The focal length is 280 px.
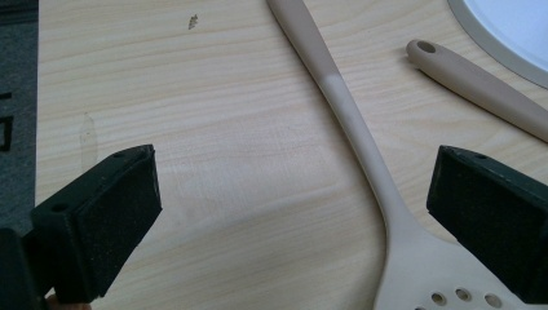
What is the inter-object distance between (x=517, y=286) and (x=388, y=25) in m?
0.21

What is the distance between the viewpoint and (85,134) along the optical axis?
17.7 cm

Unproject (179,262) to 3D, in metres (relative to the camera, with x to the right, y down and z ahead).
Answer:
(-0.051, 0.058, 0.151)

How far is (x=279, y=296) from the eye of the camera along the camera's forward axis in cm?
14.8

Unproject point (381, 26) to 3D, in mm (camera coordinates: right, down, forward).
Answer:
(87, -104, 225)

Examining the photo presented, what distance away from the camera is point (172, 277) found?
148mm

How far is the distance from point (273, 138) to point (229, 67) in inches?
2.53

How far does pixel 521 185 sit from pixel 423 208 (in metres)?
0.11

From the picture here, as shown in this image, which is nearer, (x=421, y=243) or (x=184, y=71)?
(x=421, y=243)

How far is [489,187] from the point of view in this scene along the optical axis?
0.235ft

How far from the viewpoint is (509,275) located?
6.9 centimetres

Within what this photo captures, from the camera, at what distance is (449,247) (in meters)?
0.15

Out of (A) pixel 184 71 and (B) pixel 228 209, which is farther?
(A) pixel 184 71

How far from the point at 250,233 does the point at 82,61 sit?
17.0 centimetres

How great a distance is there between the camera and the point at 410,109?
19.7 centimetres

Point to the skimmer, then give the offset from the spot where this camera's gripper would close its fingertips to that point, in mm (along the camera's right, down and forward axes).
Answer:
[349,116], offset (36, -25, 60)

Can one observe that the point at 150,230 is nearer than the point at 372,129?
Yes

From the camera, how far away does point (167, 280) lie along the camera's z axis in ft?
0.48
